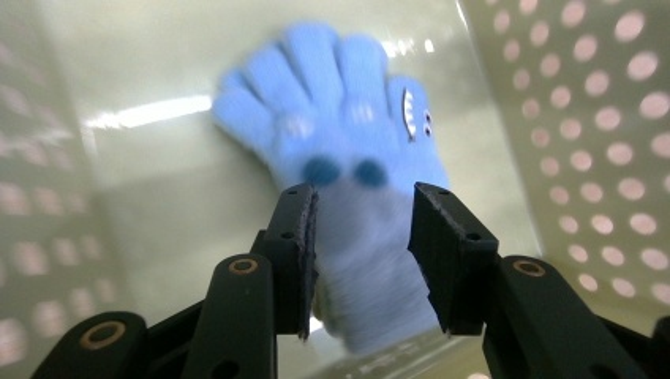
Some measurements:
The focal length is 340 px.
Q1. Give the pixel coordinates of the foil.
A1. no foil in view

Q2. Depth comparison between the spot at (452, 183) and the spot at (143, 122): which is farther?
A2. the spot at (452, 183)

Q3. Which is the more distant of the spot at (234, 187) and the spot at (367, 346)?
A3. the spot at (234, 187)

